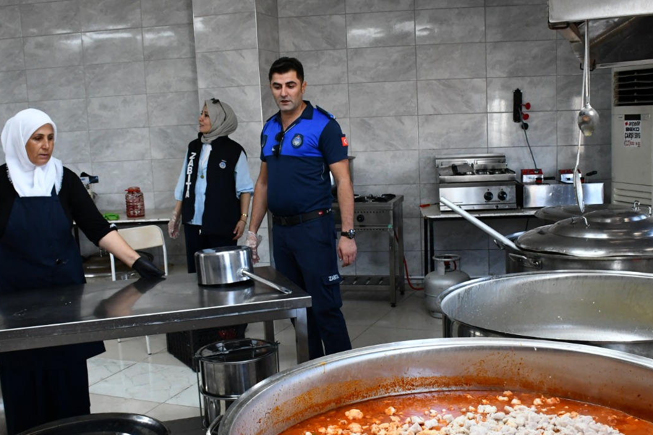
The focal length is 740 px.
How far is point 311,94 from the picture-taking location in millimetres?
6639

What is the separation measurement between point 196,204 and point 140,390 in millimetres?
1177

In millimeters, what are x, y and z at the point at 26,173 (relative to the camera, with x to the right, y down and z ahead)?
(-1216, -174, 3067)

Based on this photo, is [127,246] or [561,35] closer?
[127,246]

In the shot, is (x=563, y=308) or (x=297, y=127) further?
(x=297, y=127)

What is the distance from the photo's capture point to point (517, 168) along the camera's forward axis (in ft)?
20.9

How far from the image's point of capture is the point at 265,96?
6.23 meters

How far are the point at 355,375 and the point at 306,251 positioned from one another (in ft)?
6.89

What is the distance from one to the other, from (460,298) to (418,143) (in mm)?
4220

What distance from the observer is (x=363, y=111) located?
21.5ft

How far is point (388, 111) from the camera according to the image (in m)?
6.53

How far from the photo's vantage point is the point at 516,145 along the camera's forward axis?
637 centimetres

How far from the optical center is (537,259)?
9.59 feet

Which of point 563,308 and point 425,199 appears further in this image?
point 425,199

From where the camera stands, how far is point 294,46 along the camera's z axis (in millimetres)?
6613

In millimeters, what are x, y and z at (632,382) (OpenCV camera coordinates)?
(686, 369, 1626)

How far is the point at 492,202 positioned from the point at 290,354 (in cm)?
202

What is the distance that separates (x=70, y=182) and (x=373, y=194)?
11.9ft

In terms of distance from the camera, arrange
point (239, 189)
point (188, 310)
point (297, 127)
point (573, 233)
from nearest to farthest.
1. point (188, 310)
2. point (573, 233)
3. point (297, 127)
4. point (239, 189)

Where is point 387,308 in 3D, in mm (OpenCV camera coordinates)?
(490, 730, 5932)

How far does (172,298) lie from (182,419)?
2.73 feet

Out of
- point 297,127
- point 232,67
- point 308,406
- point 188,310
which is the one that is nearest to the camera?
point 308,406

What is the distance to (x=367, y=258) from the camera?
6689mm
